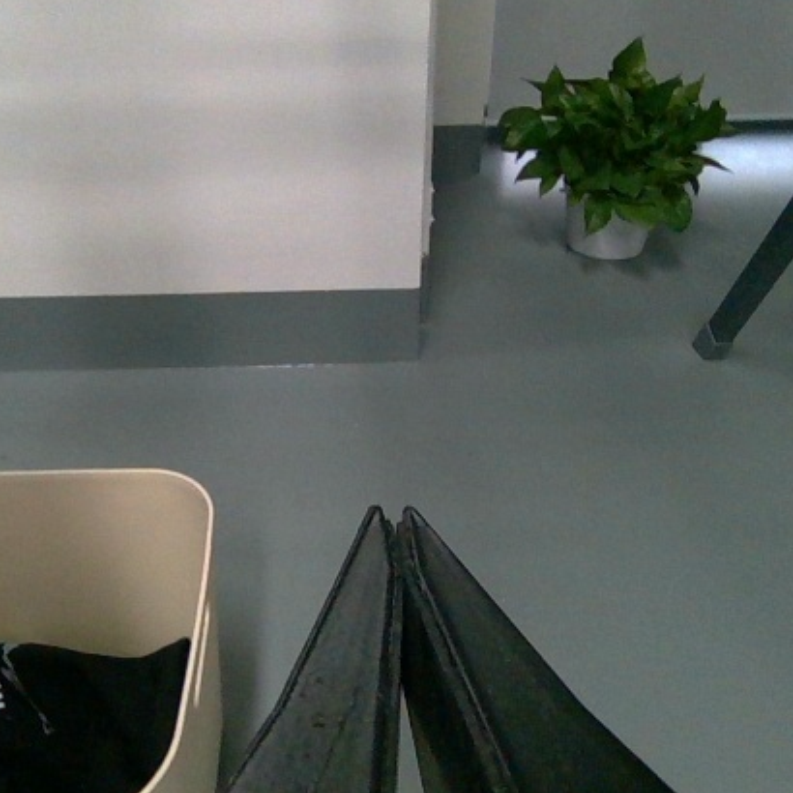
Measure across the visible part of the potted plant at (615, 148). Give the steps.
Real size ≈ 31.2 cm
Edge pixels: (565, 187), (703, 81)
Size in pixels = √((703 - 565)² + (187 - 81)²) = 174 px
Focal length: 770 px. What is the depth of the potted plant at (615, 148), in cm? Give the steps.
Distance from the camera = focal length × real size / size in pixels = 770 × 31.2 / 174 = 138.1 cm
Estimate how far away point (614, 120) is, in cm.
135.4
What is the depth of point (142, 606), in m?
0.624
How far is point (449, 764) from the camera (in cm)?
7.4
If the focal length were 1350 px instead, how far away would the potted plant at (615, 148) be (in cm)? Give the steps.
Distance from the camera = focal length × real size / size in pixels = 1350 × 31.2 / 174 = 242.1 cm
